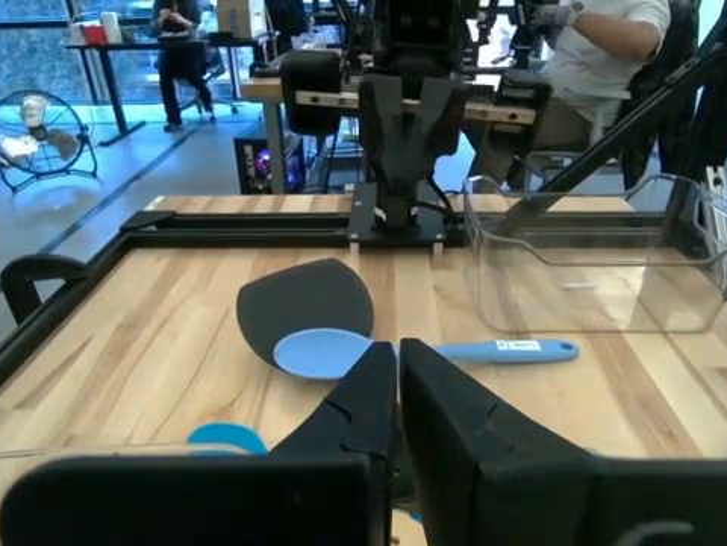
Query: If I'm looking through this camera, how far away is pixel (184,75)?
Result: 392.8cm
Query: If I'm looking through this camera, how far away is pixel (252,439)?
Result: 36.4cm
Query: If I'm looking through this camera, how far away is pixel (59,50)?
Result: 402.8cm
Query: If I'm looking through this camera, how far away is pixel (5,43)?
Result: 403.0cm
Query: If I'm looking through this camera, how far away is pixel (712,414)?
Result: 39.1cm
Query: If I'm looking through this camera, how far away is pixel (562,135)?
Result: 198.7cm
